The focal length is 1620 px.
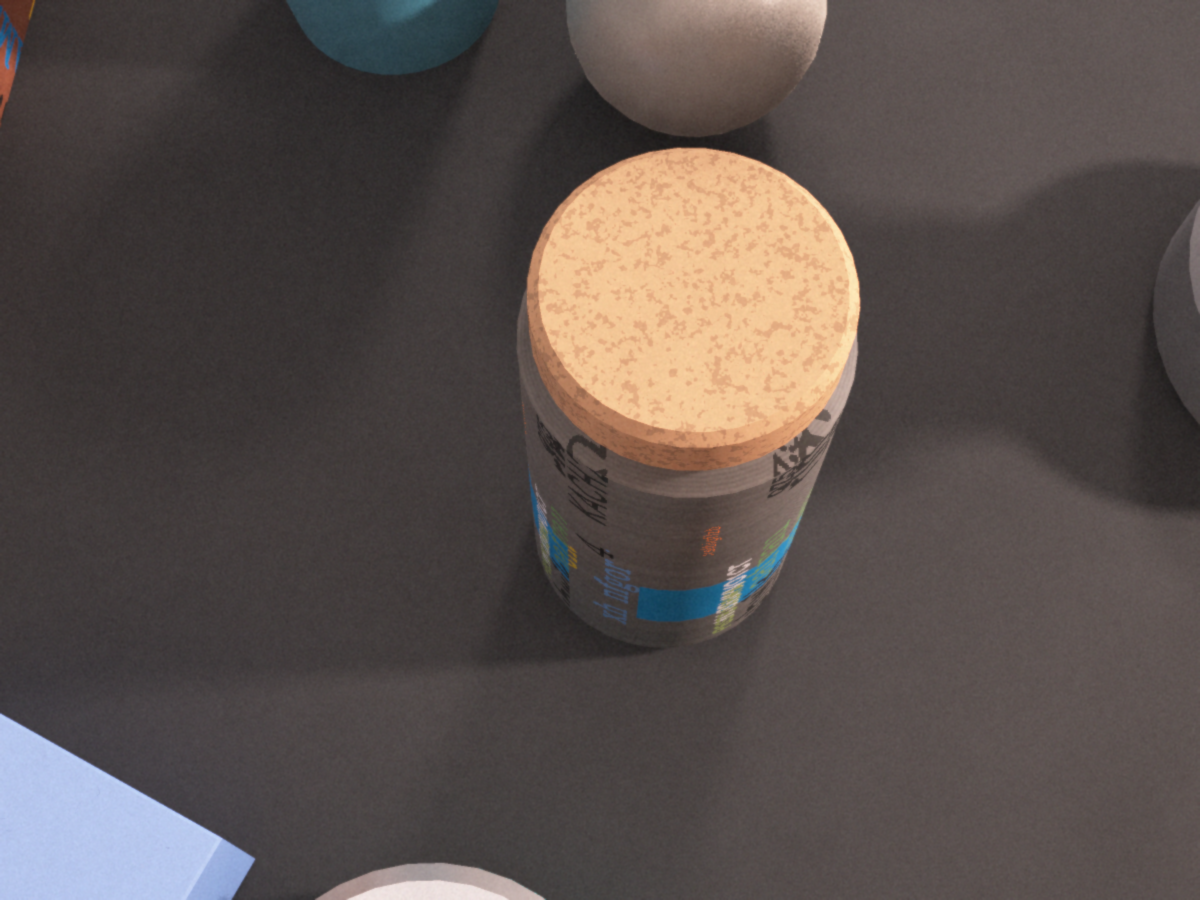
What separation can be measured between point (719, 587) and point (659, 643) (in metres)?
0.04

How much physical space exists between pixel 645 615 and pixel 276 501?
10.3cm

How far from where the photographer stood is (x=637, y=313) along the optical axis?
0.895 feet

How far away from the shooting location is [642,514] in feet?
0.96

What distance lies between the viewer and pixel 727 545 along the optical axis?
1.026 ft

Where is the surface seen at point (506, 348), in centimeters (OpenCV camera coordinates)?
(-2.4, -2.6, 41.8)

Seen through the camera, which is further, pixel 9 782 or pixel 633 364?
pixel 9 782

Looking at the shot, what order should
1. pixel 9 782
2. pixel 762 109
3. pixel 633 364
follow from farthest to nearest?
pixel 762 109
pixel 9 782
pixel 633 364

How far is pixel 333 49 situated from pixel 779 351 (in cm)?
21.9

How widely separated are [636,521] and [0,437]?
192 millimetres

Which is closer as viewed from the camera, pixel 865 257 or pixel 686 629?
pixel 686 629

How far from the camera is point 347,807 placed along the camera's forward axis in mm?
376

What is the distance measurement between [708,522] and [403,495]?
0.13m

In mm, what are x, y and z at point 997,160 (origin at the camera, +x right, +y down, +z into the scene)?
(108, -78, 438)

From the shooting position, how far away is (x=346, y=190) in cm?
43.4

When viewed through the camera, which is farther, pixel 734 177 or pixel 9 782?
pixel 9 782

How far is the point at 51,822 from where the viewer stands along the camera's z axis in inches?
13.29

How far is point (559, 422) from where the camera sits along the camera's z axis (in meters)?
0.28

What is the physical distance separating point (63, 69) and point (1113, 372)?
0.29 m

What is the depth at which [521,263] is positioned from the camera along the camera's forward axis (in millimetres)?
426

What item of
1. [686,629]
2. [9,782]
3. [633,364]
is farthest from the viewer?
[686,629]

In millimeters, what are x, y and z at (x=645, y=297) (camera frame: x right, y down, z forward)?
(8, -26, 274)

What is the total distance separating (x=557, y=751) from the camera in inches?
14.99
